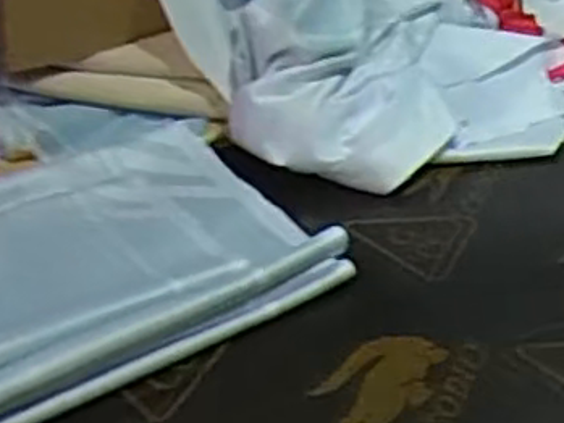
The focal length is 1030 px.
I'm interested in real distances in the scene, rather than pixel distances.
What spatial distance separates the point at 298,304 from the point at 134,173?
0.165 m

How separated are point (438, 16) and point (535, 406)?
39.4cm

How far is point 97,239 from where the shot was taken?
2.176 feet

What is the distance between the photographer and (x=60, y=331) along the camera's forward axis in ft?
1.890

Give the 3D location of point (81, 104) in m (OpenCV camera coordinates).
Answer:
(-0.146, -0.079, 0.771)

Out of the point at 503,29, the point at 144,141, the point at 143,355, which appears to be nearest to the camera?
the point at 143,355

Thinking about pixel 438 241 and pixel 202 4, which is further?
pixel 202 4

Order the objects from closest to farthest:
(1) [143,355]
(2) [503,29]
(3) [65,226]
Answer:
(1) [143,355], (3) [65,226], (2) [503,29]

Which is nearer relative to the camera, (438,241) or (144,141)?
(438,241)

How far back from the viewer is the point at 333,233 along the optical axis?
64.2 centimetres

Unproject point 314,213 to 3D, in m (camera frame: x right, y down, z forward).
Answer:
(0.023, 0.002, 0.716)

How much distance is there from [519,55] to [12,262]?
44.7 centimetres

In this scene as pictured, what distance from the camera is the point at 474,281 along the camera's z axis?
0.645 meters

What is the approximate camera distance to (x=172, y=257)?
646mm

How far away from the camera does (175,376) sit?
0.587 meters

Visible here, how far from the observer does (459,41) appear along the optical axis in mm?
838

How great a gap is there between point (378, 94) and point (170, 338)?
27.2 centimetres

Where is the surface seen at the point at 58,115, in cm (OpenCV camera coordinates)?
(-16.2, -7.0, 76.8)

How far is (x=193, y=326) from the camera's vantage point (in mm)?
594

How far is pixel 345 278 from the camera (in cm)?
64.4

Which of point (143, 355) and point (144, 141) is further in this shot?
point (144, 141)

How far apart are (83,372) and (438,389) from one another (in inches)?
7.59

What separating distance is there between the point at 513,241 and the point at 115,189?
10.62 inches
